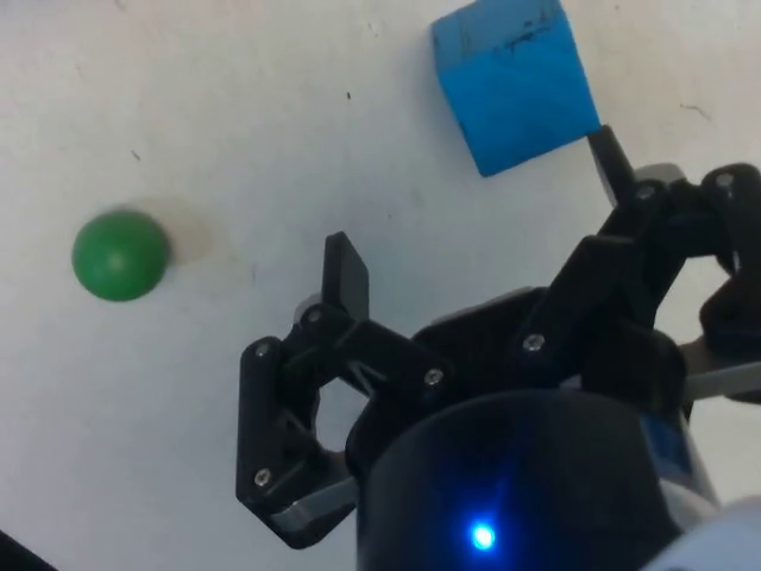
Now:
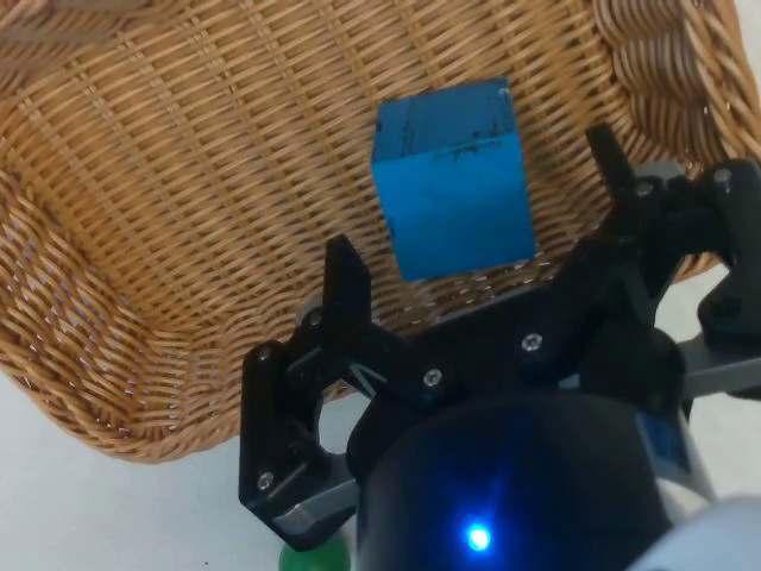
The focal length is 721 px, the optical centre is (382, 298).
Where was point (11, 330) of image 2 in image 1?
out of view
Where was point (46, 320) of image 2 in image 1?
out of view
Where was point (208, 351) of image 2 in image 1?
out of view
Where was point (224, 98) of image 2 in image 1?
out of view
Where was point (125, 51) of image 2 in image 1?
out of view
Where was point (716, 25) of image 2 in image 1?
out of view
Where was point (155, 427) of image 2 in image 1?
out of view
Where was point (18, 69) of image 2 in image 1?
out of view
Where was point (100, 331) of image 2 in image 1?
out of view
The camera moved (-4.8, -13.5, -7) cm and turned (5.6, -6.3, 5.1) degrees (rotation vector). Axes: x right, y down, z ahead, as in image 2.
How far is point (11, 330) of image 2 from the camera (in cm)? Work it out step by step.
Match in image 1: out of view, so can't triangulate
Depth by eye ~ 29.9 cm
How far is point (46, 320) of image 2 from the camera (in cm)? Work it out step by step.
Match in image 1: out of view, so can't triangulate
Depth by eye ~ 31.2 cm
